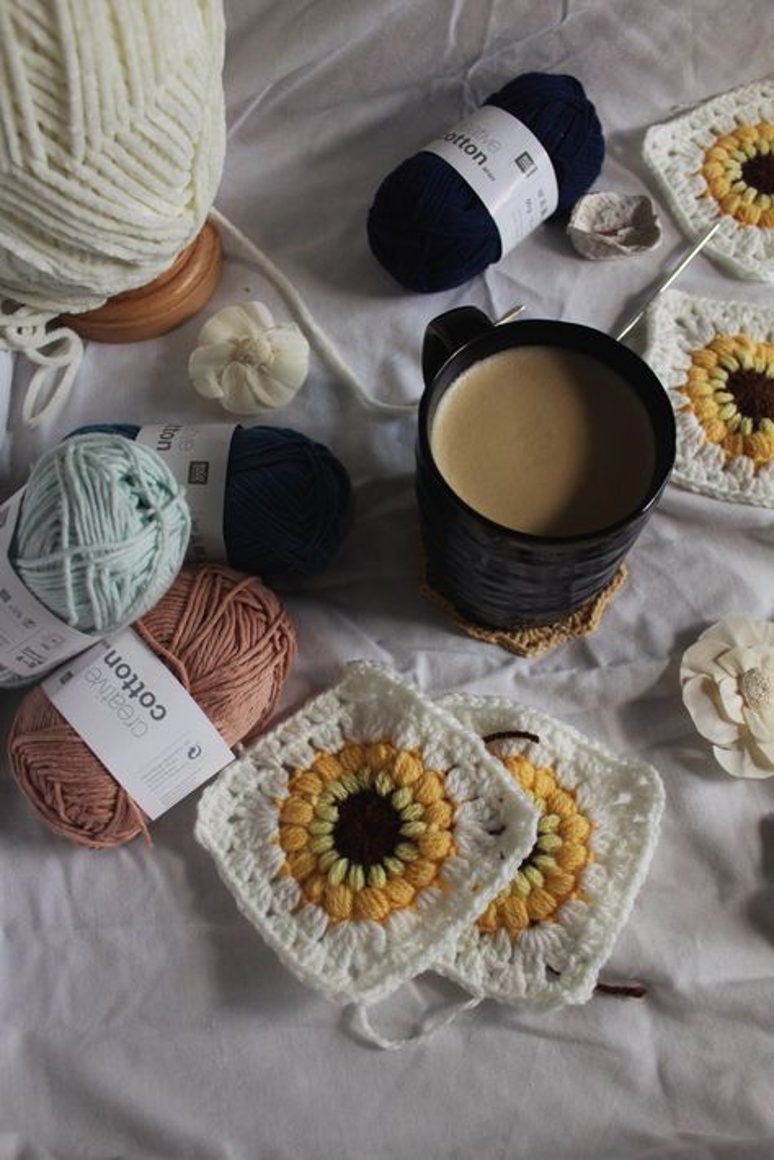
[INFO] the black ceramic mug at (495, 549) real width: 8.7 cm
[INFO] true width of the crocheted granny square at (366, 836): 10.7 cm
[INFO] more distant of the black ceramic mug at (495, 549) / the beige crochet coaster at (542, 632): the beige crochet coaster
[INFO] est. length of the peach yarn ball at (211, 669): 11.9 cm
